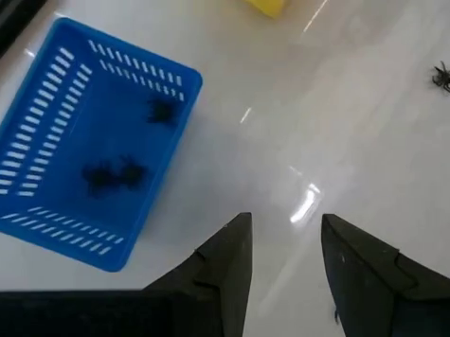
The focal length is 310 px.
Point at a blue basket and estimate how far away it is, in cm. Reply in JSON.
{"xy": [75, 124], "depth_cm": 26.1}
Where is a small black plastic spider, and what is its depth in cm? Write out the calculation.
Location: (132, 174)
Opposite edges: (122, 183), (136, 162)
Size in pixels = √((136 − 122)² + (183 − 162)²) = 25 px
True size ≈ 2.1 cm
Distance = focal length × true size / size in pixels = 310 × 2.1 / 25 = 26.0 cm
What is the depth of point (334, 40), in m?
0.297
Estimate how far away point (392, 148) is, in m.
0.293
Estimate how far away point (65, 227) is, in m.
0.234
